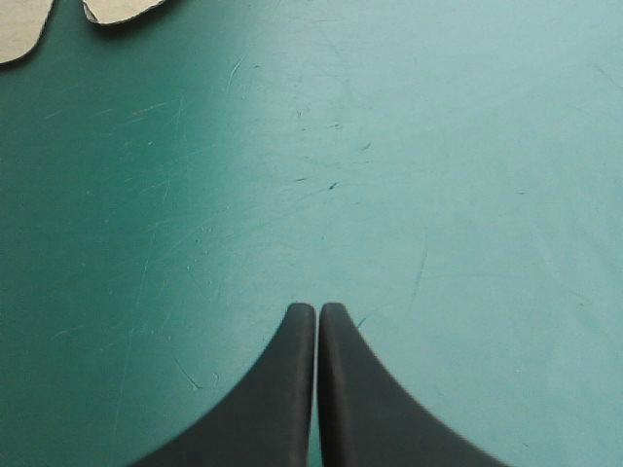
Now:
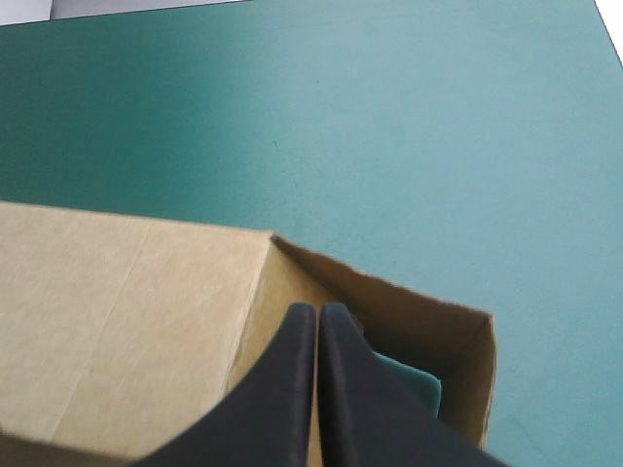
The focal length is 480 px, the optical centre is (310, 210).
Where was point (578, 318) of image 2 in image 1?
out of view
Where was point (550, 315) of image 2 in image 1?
out of view
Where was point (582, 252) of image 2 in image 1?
out of view
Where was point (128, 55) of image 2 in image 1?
out of view
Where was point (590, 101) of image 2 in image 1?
out of view
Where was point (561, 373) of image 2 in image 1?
out of view
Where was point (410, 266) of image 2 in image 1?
out of view
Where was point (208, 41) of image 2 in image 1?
out of view
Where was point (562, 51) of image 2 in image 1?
out of view
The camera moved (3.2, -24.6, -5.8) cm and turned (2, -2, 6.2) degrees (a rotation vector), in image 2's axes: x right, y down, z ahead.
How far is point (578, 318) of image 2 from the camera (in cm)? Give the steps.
Match in image 1: out of view, so can't triangulate
Depth by eye ≈ 37.8 cm
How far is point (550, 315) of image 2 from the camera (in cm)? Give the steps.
Match in image 1: out of view, so can't triangulate
Depth by eye ≈ 38.1 cm
